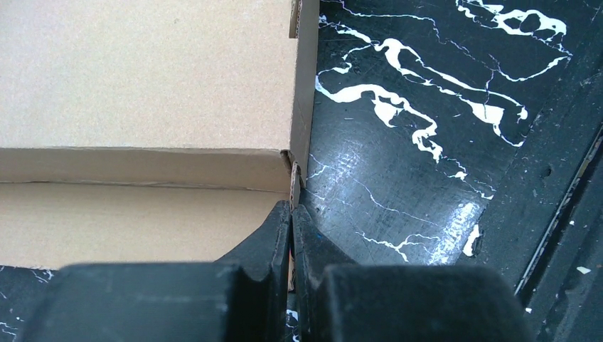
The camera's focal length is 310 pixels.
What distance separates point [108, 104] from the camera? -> 16.0 centimetres
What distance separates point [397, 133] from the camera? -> 19.4 centimetres
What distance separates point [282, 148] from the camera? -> 13.9 centimetres
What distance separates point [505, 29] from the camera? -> 20.7 centimetres
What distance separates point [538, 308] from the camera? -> 15.6 centimetres
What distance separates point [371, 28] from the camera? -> 22.3 centimetres
